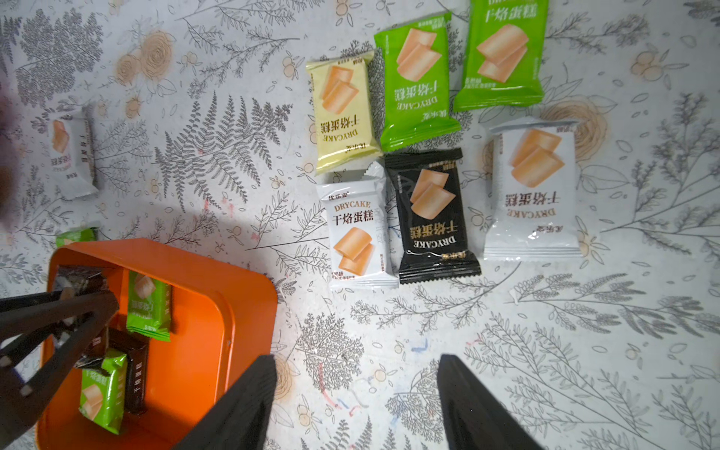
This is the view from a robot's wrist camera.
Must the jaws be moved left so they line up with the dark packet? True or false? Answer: True
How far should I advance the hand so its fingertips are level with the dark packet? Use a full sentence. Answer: The axial distance from the jaws to the dark packet is 3.8 inches.
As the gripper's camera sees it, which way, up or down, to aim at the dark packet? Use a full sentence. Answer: Judging by the wrist camera, the tool tip reaches alignment with the dark packet by moving down.
